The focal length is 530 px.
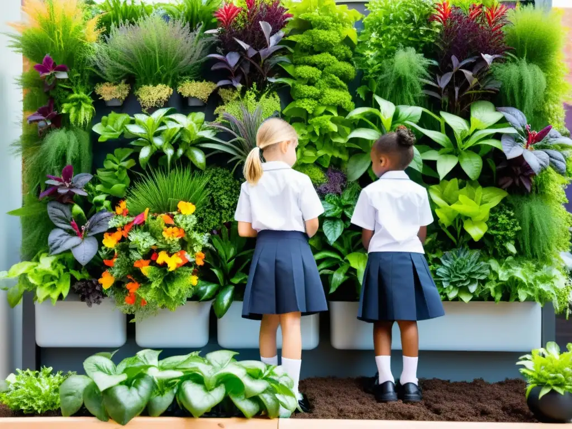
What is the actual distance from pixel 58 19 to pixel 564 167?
3.03 metres

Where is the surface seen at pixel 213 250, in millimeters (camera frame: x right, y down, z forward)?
(-432, 213, 3127)

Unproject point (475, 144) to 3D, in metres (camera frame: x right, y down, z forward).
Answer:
(1.14, -0.42, 3.16)

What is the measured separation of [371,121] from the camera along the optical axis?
322 cm

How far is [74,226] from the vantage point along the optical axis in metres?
3.01

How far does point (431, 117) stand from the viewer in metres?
3.22

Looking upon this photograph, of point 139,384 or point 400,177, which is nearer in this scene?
point 139,384

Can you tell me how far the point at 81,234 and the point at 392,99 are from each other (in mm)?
1973

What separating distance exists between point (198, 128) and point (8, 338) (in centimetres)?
176

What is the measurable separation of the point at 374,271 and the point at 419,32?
58.8 inches

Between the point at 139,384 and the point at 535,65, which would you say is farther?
the point at 535,65

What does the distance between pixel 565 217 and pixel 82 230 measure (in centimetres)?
280

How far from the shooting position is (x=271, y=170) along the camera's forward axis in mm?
2729

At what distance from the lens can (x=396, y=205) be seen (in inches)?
109

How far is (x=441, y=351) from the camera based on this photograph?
3271 mm

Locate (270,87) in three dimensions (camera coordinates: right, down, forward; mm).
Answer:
(-97, -767, 3201)

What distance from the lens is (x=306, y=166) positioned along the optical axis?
10.2 feet

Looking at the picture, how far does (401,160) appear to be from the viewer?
2840 millimetres

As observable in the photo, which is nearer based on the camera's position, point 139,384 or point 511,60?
point 139,384

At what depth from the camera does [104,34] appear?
3.33m

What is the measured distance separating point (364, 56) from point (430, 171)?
2.63ft
